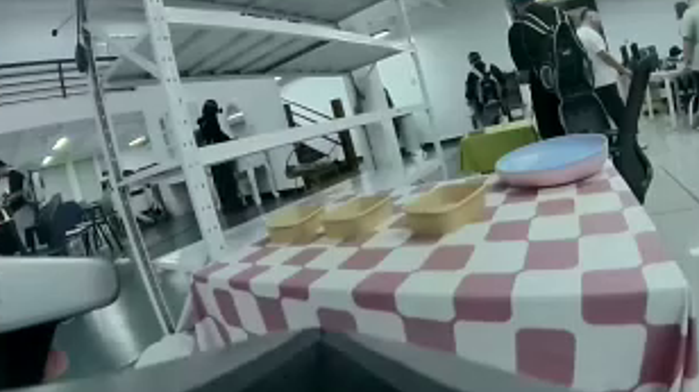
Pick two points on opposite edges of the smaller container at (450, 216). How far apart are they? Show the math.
Actual size ≈ 15.1 cm
Opposite edges: (407, 221), (485, 195)
Apparent size = √((485 − 407)² + (221 − 195)²) = 82 px
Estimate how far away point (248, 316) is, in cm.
60.4
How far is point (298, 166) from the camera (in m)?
2.796
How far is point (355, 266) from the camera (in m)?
0.532
